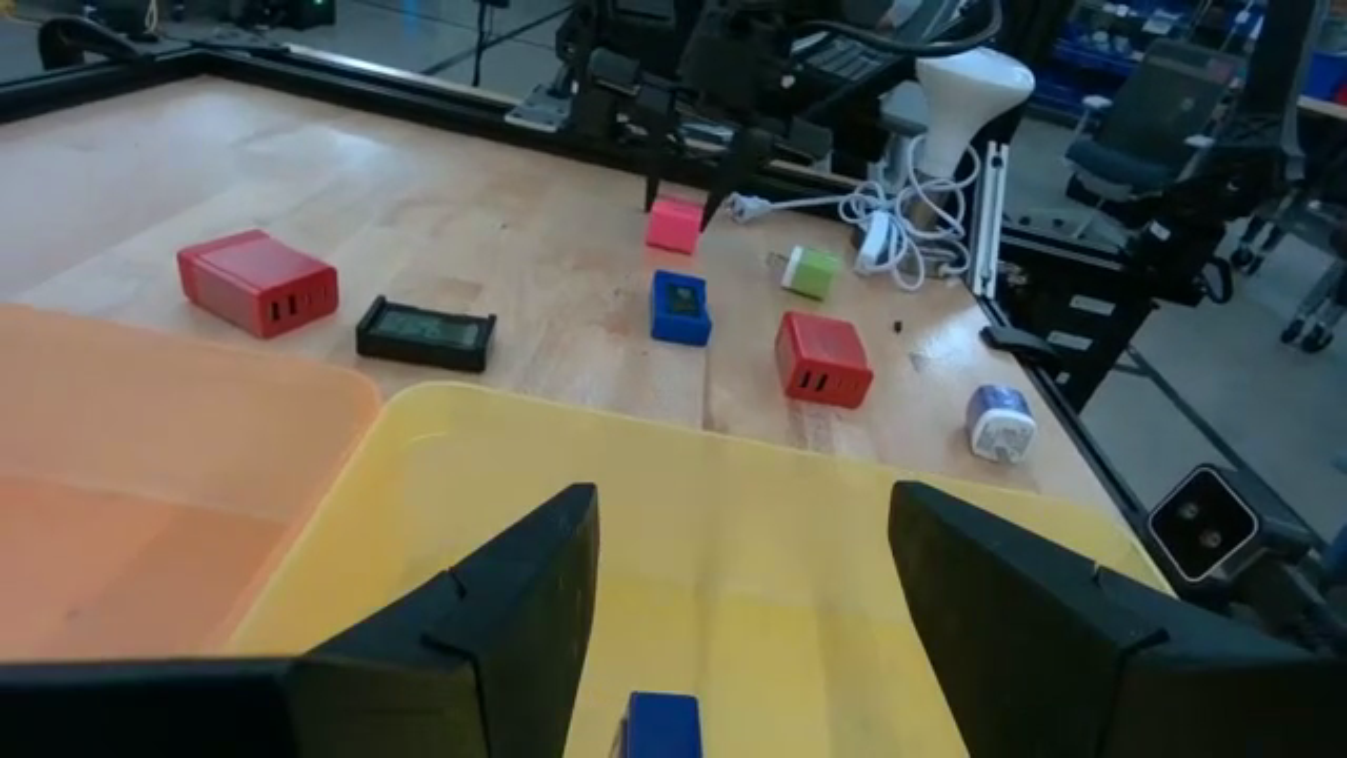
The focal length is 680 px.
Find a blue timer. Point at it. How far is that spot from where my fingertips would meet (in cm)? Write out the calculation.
Where the fingertips would meet: at (742, 505), depth: about 11.0 cm
Blue timer: at (680, 318), depth: about 40.4 cm
Forward = object depth - fingertip depth = 40.4 - 11.0 = 29.4 cm
Right of the fingertips: about -0.9 cm
Down from the fingertips: about -5.9 cm
Distance = sqrt(forward^2 + right^2 + down^2) = sqrt(29.4^2 + (-0.9)^2 + (-5.9)^2) = 30.0 cm
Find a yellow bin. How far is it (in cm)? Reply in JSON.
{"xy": [750, 617], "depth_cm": 25.4}
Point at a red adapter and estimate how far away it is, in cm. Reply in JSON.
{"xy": [264, 285], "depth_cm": 31.9}
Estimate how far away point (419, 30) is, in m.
4.911
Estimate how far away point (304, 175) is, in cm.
49.0
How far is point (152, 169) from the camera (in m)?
0.448
